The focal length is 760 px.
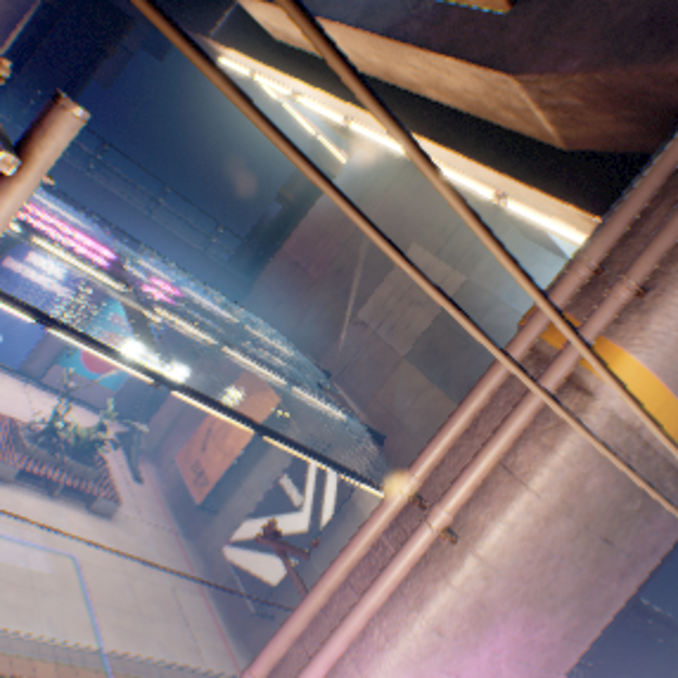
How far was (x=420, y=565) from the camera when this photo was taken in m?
7.25

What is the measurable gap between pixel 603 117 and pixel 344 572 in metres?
5.69

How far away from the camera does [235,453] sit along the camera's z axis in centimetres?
2431

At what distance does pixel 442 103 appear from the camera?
11643 millimetres

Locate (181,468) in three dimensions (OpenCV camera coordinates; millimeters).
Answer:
(-5212, 4353, 25911)

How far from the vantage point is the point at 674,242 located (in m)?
6.69

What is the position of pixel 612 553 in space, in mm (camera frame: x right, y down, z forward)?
(2940, 2287, 7910)

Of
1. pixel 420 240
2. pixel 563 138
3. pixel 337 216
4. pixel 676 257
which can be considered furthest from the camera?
pixel 337 216

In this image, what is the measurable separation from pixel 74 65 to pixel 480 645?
1205 inches

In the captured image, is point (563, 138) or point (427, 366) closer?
point (563, 138)

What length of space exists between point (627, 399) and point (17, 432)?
21.7m

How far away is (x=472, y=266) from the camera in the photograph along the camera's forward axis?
22.3 metres

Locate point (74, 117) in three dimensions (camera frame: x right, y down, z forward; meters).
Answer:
(-1.36, -1.15, 4.03)

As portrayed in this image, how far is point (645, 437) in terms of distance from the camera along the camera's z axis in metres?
7.17

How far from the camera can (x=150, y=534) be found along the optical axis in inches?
922

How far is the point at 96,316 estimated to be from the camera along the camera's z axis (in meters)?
27.1

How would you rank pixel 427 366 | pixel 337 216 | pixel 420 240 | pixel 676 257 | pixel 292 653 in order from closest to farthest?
pixel 676 257, pixel 292 653, pixel 427 366, pixel 420 240, pixel 337 216

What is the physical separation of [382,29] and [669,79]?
496 cm

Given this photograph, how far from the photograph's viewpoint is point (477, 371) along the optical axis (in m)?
20.4

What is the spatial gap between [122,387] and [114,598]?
1085 centimetres

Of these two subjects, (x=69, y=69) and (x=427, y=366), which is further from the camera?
(x=69, y=69)

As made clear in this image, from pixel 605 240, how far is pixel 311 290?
2030 centimetres

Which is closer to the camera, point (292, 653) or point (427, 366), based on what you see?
point (292, 653)
